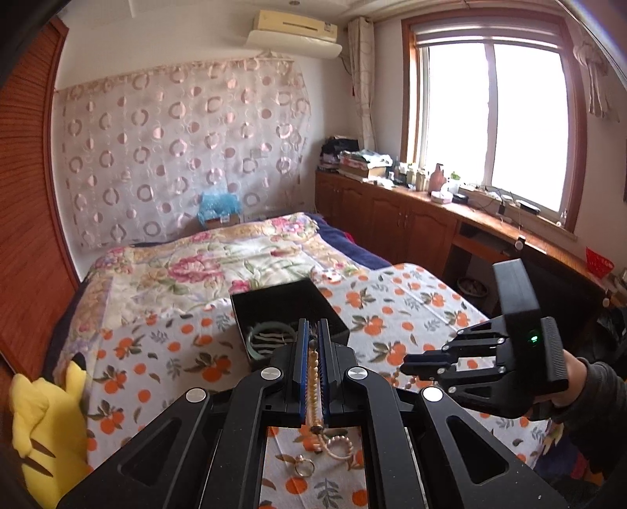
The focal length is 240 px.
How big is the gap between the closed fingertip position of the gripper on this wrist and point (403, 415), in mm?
74

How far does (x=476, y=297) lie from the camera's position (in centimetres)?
132.7

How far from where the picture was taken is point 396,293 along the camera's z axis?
44.9 cm

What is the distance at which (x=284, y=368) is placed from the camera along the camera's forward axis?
0.09 m

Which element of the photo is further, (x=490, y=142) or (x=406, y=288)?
(x=490, y=142)

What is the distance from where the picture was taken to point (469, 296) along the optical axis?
133.3 centimetres

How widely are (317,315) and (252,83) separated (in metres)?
2.08

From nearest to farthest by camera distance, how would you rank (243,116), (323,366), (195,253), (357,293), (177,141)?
(323,366), (357,293), (195,253), (177,141), (243,116)

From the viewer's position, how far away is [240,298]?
339mm

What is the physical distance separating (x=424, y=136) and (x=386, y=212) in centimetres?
84.4

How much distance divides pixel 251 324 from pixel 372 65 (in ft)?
7.98

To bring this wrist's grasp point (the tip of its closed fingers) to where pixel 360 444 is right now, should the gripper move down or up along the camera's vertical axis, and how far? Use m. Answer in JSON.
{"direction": "down", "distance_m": 0.157}

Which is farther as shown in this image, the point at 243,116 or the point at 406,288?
the point at 243,116

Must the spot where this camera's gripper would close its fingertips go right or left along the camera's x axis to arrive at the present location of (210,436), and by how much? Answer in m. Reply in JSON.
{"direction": "left", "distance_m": 0.032}

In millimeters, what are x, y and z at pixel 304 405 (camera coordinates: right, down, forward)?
(-3, 46, 72)

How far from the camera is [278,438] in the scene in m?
0.21

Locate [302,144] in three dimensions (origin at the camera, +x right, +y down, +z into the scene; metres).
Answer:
(-0.100, -1.145, 2.044)

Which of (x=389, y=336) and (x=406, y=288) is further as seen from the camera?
(x=406, y=288)

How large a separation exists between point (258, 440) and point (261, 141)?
2180mm

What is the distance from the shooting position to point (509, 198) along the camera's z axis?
1179mm

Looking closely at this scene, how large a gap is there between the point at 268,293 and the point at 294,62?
7.477ft

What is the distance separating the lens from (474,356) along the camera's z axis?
0.20 m

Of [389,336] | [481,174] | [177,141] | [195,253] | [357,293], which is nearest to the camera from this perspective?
[389,336]

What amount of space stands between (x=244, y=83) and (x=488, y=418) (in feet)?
7.64

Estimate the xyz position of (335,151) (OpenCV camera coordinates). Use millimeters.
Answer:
(198, -1051, 2009)

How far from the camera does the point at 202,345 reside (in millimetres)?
316

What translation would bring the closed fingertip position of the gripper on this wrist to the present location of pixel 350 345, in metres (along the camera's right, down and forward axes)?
(0.055, 0.080, 0.205)
